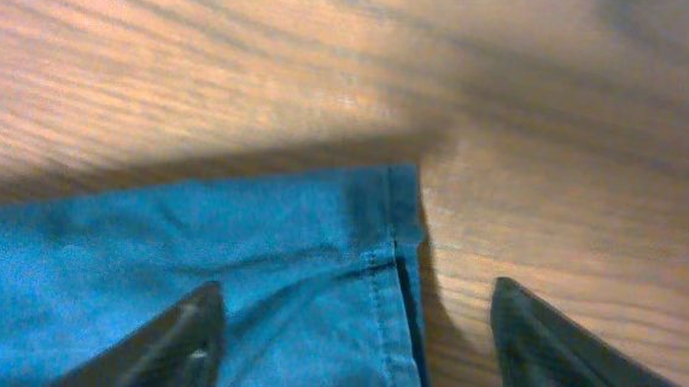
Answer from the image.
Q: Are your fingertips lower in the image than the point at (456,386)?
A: No.
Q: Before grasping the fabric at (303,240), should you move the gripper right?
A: No.
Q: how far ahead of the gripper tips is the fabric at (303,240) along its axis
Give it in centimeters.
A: 8.4 cm from the fingertips.
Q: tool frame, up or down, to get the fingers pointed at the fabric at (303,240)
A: Shift down.
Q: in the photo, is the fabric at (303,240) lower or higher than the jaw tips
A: In the photo, the fabric at (303,240) appears higher than the jaw tips.
